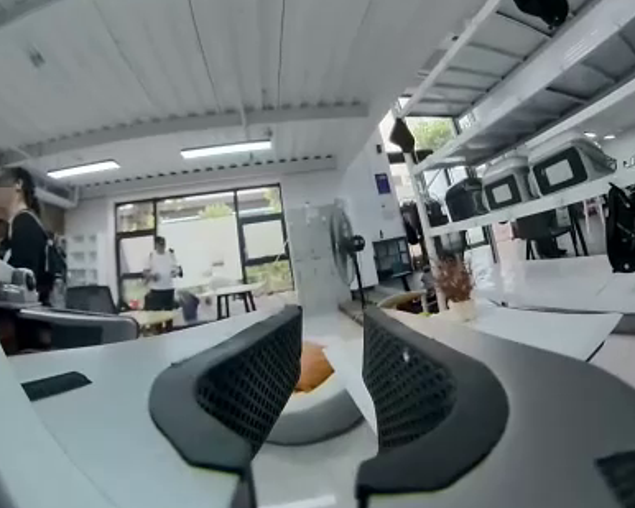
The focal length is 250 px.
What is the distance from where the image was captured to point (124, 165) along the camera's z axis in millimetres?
3422

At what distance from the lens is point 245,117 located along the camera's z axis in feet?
8.760

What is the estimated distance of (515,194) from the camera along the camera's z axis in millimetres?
973

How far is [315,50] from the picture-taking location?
184.4 cm

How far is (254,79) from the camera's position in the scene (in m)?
2.141

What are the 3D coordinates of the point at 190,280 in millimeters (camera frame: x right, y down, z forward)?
(-2364, 566, 4484)

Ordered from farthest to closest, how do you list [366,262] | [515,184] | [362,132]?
[366,262]
[362,132]
[515,184]

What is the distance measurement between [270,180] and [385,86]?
296.7cm

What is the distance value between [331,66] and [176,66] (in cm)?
159.0

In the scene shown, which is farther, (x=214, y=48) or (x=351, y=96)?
(x=351, y=96)

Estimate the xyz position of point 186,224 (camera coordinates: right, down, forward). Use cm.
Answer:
(-253.9, -48.3, 452.8)

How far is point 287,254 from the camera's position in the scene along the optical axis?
15.611 ft

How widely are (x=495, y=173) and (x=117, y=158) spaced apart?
15.527ft

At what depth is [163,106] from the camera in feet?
7.434

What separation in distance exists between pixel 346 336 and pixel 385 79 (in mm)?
3066

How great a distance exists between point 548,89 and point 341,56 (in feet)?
6.805

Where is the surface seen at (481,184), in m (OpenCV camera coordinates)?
(0.969, -0.365, 1.258)

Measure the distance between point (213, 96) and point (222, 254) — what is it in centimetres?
296.9

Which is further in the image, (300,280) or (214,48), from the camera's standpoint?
(300,280)

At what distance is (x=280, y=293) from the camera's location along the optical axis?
4.572 metres

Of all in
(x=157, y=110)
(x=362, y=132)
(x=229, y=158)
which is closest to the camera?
(x=157, y=110)

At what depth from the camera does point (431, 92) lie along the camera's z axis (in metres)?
1.244

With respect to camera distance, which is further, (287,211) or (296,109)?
(287,211)
